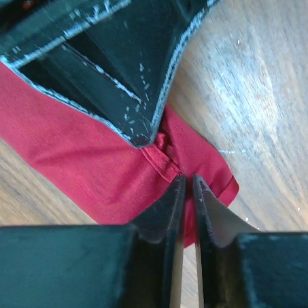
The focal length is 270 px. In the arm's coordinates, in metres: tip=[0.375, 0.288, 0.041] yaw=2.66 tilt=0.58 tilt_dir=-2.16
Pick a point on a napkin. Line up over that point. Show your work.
Napkin: pixel (70, 152)
Going straight down, the gripper lands at: (188, 181)
Offset right in the image ≈ -0.070 m
Offset up in the image ≈ 0.012 m
Image right, in the arm's axes = (cos(yaw), sin(yaw)) = (cos(2.66), sin(2.66)) = (-0.886, 0.463)
Image up, in the arm's axes = (-sin(yaw), cos(yaw)) = (-0.463, -0.886)
Move = offset right × image right + offset up × image up = -0.070 × (-0.886, 0.463) + 0.012 × (-0.463, -0.886) = (0.056, -0.043) m
Target = tip + move = (0.375, 0.288) + (0.056, -0.043) = (0.431, 0.245) m
Length of the move = √(0.056² + (-0.043)²) = 0.071 m
Lined up before the move (within 0.02 m)? 0.071 ≥ 0.02, so no
